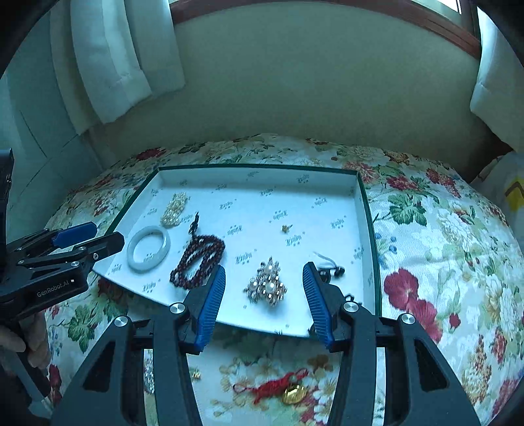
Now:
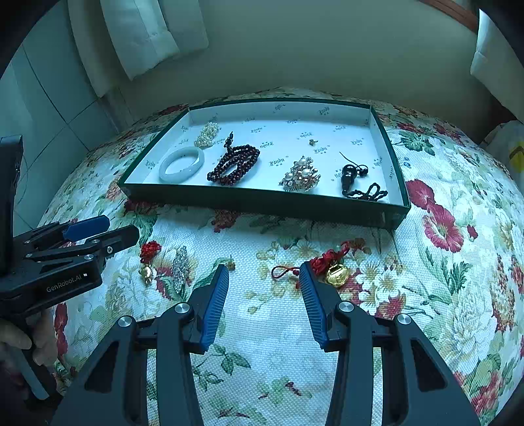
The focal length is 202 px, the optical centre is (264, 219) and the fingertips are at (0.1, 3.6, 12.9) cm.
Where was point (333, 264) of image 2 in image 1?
[290, 386]
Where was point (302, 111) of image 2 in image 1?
[278, 179]
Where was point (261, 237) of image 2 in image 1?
[223, 351]
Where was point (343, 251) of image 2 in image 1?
[301, 376]
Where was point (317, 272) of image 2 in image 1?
[274, 393]
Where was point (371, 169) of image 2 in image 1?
[349, 266]
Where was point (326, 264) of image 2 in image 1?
[283, 387]
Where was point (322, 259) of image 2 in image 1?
[279, 382]
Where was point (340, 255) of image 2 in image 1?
[298, 379]
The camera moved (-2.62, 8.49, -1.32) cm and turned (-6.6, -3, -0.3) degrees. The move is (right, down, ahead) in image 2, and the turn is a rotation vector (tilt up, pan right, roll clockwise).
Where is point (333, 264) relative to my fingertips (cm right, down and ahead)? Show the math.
Match in image 1: (290, 386)
Lens distortion: too large to triangulate
Estimated depth: about 14.6 cm
Right of the camera: about 5.3 cm
Down from the camera: about 3.5 cm
From the fingertips = (right, down, depth) - fingertips = (5.3, 3.5, 14.6) - (0.1, 3.6, 12.9) = (5.2, -0.1, 1.7) cm
Between the fingers? no
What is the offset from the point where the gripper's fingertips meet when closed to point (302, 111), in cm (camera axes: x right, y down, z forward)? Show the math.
Match in image 1: (278, 179)
Lens distortion: too large to triangulate
Estimated depth: about 28.6 cm
Right of the camera: about 6.1 cm
Down from the camera: about -17.3 cm
From the fingertips = (right, down, depth) - fingertips = (6.1, -17.3, 28.6) - (0.1, 3.6, 12.9) = (6.0, -20.9, 15.7) cm
Between the fingers? no
